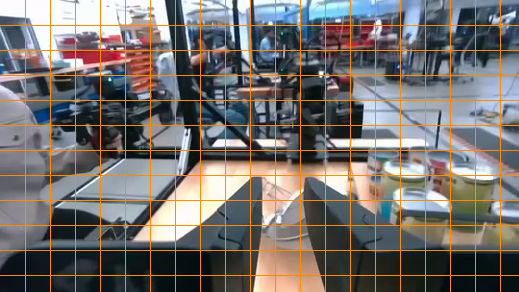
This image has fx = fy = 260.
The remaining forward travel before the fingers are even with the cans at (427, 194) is 0.222 m.
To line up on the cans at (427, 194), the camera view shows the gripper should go down.
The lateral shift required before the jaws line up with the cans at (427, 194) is 0.222 m to the right.
